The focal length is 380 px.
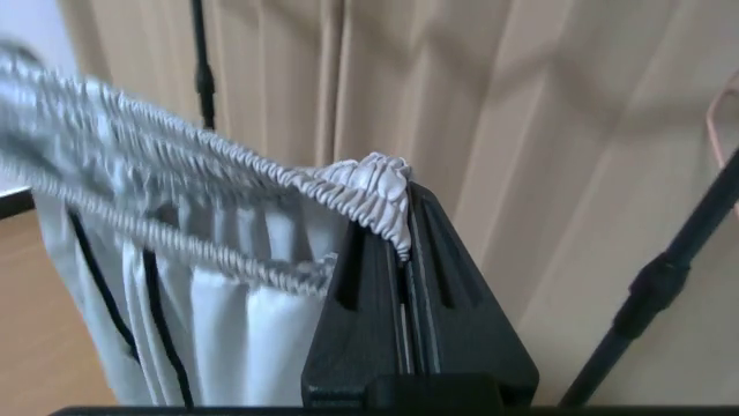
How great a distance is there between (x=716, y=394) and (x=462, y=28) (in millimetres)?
674

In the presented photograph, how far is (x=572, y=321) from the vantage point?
2.222 feet

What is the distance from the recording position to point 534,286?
72.5 cm

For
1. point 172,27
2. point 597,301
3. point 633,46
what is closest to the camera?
point 633,46

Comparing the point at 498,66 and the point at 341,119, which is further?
the point at 341,119

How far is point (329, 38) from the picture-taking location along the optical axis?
2.115ft

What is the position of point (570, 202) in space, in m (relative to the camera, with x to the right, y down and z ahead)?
(0.328, -0.008, 0.608)

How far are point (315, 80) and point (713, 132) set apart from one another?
1.950 feet

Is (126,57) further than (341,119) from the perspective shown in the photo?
Yes

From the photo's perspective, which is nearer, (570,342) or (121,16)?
(570,342)

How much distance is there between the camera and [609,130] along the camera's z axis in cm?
52.2

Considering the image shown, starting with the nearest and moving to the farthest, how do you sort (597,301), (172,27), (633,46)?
1. (633,46)
2. (597,301)
3. (172,27)

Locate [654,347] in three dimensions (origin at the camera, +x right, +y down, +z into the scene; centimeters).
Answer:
(46.3, 22.6, 60.4)

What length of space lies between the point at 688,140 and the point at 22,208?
2.14 meters

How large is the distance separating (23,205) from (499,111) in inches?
75.34

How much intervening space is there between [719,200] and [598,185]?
0.29m

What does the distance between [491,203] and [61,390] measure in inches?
47.48

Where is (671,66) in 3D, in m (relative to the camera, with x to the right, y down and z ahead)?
(0.366, -0.171, 0.451)

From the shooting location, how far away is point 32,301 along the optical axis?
123.1 cm

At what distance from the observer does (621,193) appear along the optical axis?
1.789 ft

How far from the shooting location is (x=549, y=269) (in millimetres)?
690

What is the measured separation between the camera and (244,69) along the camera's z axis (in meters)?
0.80

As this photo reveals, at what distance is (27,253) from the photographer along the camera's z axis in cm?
138.9
